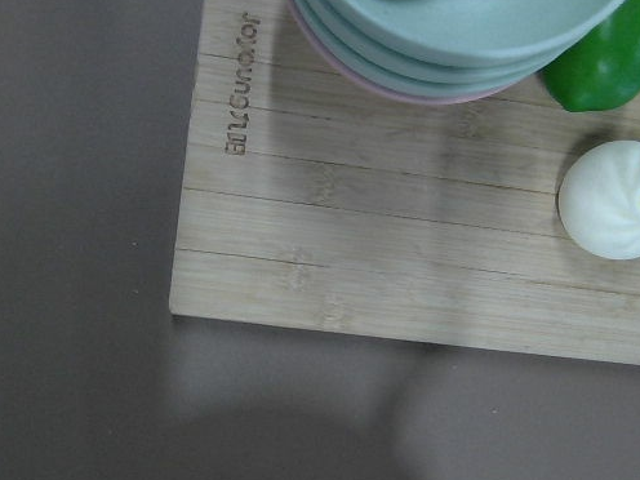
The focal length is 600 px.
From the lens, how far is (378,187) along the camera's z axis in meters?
0.307

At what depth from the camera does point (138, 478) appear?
12.39 inches

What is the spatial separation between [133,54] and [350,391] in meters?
0.209

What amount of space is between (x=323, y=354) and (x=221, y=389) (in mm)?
57

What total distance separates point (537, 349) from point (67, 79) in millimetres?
282

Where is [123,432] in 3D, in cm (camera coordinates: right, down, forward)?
(-10.3, 10.2, 31.3)

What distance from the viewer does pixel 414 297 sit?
1.020ft

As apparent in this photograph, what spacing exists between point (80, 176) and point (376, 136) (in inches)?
6.01

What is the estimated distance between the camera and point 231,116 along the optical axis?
0.979 ft

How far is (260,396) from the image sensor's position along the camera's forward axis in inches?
12.48

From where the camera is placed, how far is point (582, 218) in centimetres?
29.5

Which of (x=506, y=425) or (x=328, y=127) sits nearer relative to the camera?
(x=328, y=127)

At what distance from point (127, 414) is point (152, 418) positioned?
14 mm

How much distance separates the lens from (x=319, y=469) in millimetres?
321

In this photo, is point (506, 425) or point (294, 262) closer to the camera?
point (294, 262)

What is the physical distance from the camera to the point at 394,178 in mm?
307

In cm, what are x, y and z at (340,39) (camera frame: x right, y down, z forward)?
(0.7, -7.5, 22.3)

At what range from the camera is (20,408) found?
1.015 feet

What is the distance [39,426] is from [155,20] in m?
0.219

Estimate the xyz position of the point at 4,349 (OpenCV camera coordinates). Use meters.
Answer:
(-0.162, 0.056, 0.308)
